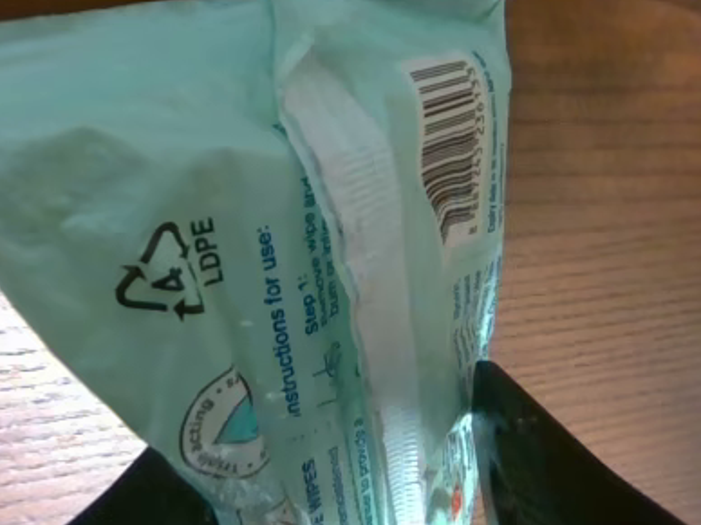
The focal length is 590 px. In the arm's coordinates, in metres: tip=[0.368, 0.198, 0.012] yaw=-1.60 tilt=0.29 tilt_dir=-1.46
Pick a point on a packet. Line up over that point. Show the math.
Packet: pixel (208, 163)
Going straight down, the gripper lands at: (336, 423)
Gap right in the picture ~ -0.017 m
Gap up in the picture ~ 0.049 m
Picture right, in the arm's axes = (cos(yaw), sin(yaw)) = (cos(-1.60), sin(-1.60)) = (-0.029, -1.000)
Picture up, in the arm's axes = (-sin(yaw), cos(yaw)) = (1.000, -0.029)
Move = gap right * picture right + gap up * picture up = -0.017 * (-0.029, -1.000) + 0.049 * (1.000, -0.029) = (0.049, 0.016) m
Goal = tip + move = (0.368, 0.198) + (0.049, 0.016) = (0.417, 0.214) m
Distance to move = sqrt(0.049**2 + 0.016**2) = 0.052 m
Already lined up (within 0.02 m)? 0.052 >= 0.02, so no
